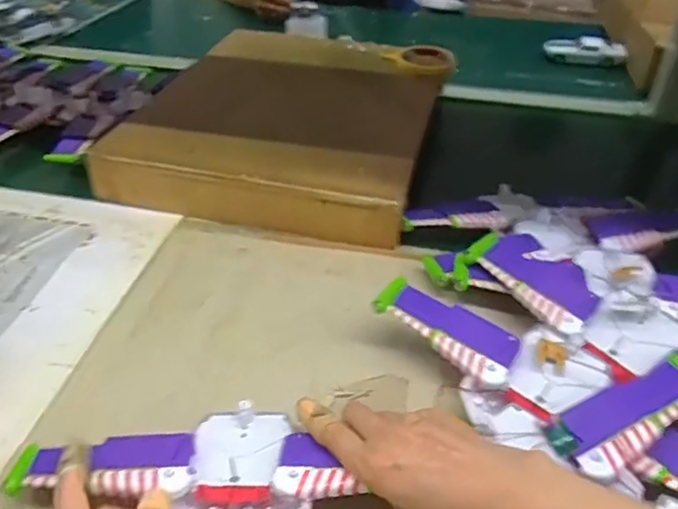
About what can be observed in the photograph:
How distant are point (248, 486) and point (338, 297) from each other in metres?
0.219

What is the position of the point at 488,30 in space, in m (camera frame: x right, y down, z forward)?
(0.306, -0.461, 1.265)

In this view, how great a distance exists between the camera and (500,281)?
0.552 m

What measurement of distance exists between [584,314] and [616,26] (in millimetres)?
864

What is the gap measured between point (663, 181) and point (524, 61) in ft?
1.042

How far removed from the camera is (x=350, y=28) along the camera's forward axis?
51.10 inches

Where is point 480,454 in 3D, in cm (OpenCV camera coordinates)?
(8.4, 11.9, 36.7)

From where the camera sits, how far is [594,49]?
1.079 meters

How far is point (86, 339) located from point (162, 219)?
18.1 centimetres

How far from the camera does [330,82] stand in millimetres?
849

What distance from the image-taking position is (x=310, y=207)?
0.646 m

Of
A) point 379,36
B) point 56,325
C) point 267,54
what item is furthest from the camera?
point 379,36

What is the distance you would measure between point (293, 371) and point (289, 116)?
410mm

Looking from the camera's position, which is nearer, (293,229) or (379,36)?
(293,229)

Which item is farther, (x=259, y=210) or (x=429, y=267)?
(x=259, y=210)

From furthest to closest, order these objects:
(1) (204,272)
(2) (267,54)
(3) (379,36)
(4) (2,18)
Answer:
1. (3) (379,36)
2. (4) (2,18)
3. (2) (267,54)
4. (1) (204,272)

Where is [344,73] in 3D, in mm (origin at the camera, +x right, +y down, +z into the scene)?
(8, -254, 861)

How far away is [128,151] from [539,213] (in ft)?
1.474

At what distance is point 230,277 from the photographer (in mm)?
605

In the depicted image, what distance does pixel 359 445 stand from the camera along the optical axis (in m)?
0.403

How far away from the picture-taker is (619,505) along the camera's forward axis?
1.057 ft

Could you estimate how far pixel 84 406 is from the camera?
48.3 cm

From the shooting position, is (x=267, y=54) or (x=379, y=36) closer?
(x=267, y=54)
